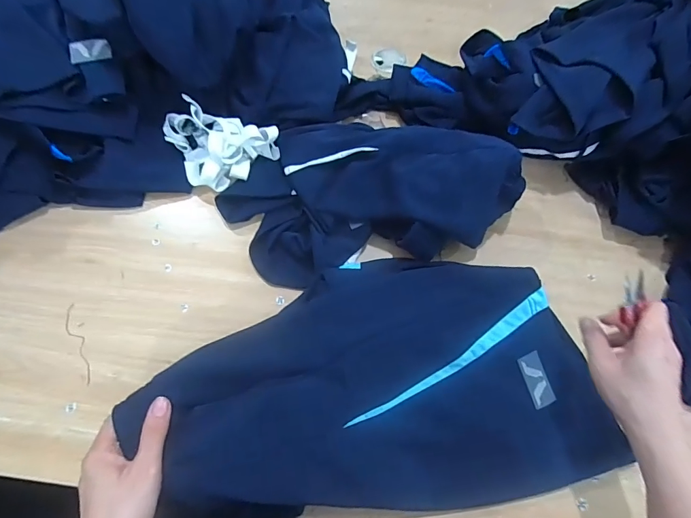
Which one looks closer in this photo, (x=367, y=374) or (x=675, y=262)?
(x=367, y=374)

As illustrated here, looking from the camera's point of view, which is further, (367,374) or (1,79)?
(1,79)

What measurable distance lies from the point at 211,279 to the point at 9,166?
291mm

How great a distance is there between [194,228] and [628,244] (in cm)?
58.5

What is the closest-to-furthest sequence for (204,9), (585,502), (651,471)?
(651,471) < (585,502) < (204,9)

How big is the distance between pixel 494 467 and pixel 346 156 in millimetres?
396

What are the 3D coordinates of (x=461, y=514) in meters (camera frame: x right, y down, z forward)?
(0.115, 0.253, 0.390)

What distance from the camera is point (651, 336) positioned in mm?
335

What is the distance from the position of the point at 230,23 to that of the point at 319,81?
0.475 ft

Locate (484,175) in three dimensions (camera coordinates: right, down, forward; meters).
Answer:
(0.169, -0.101, 0.477)

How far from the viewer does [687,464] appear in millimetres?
302

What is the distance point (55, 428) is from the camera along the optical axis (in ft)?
1.414

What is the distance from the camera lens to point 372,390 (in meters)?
0.415

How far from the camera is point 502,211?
1.612ft

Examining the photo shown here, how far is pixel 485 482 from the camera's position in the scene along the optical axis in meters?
0.402

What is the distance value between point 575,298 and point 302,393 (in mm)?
358

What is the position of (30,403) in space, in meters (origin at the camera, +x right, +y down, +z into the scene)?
(-0.344, 0.158, 0.438)

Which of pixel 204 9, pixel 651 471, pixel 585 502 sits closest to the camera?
pixel 651 471

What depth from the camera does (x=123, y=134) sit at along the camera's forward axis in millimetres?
547

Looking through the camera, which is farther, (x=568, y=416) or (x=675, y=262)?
(x=675, y=262)

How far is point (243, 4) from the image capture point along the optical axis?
50.0 cm

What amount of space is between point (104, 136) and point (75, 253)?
16.0 cm

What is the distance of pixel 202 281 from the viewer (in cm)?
50.6
